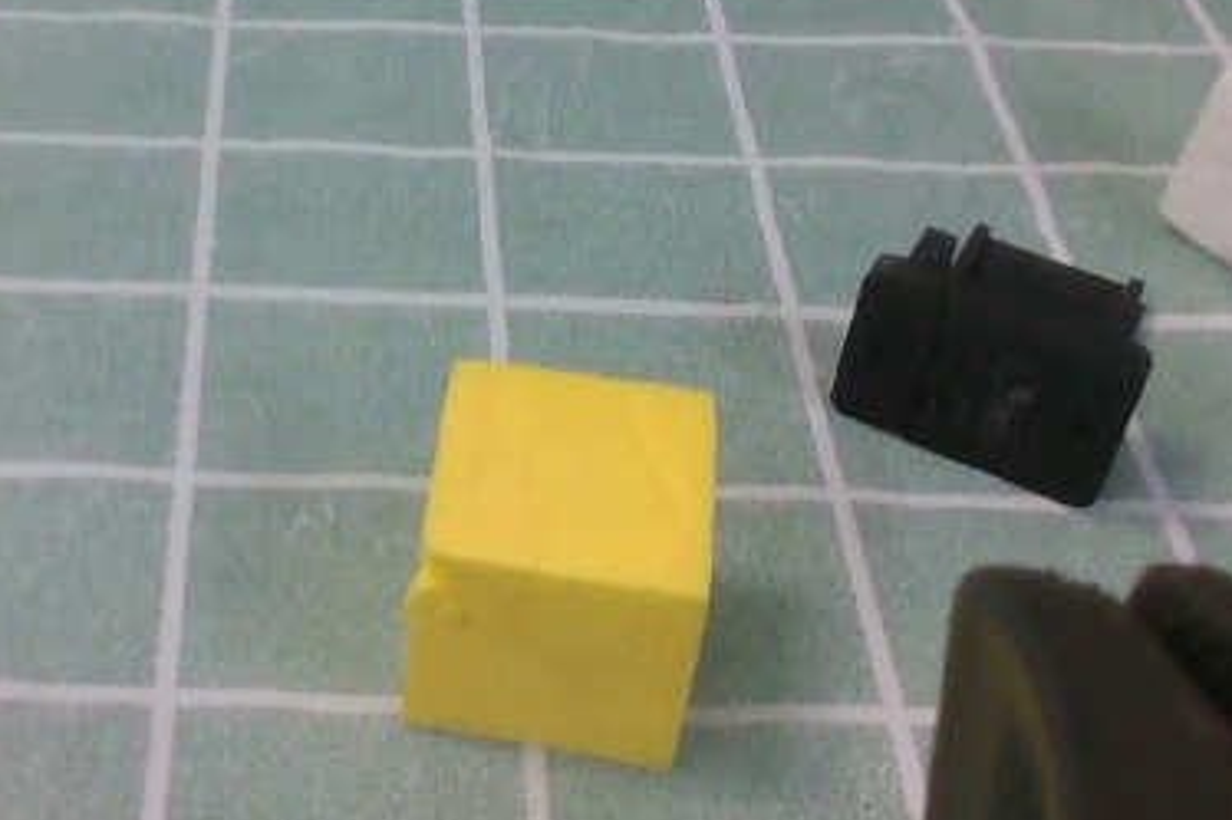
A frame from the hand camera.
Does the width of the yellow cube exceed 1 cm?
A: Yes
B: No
A
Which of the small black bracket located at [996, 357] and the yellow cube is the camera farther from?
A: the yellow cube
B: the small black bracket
B
